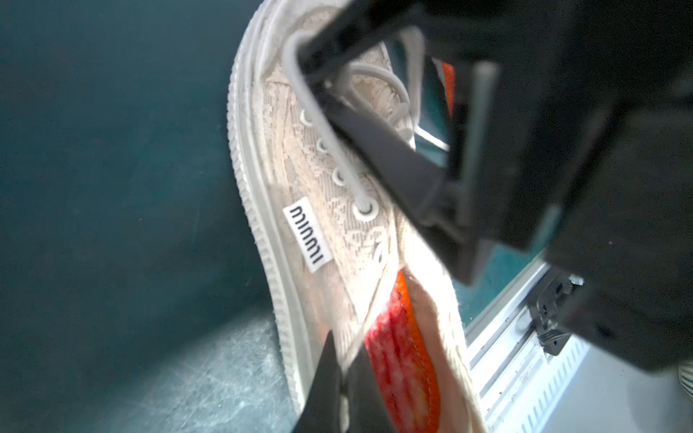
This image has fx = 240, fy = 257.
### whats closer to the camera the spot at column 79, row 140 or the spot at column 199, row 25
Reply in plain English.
The spot at column 79, row 140, it seems.

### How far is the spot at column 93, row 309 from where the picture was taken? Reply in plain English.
Estimated at 111 millimetres.

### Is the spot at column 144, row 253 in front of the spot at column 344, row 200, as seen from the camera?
No.

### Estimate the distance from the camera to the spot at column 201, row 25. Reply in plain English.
I'd estimate 136 millimetres.

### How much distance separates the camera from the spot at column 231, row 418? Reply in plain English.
That's 133 millimetres.

